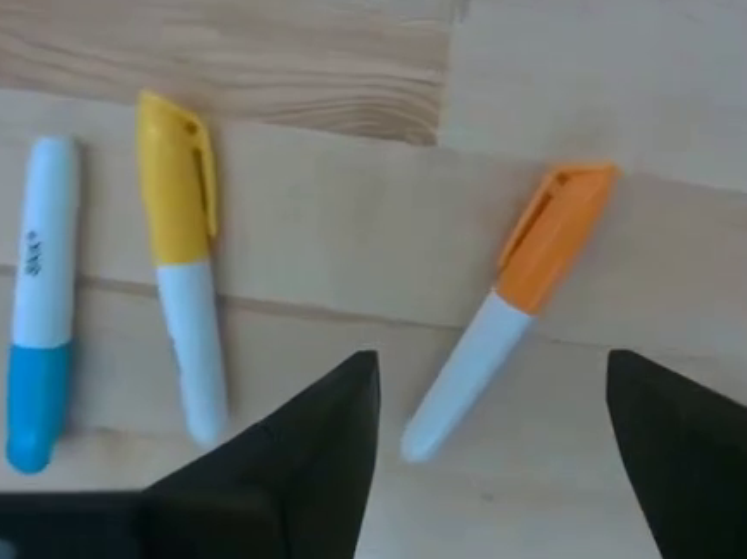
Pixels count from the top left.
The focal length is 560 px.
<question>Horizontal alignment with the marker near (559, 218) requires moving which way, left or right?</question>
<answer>Right.</answer>
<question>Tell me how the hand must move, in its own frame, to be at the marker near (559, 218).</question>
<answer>Right 16 mm; up 23 mm; forward 26 mm.</answer>
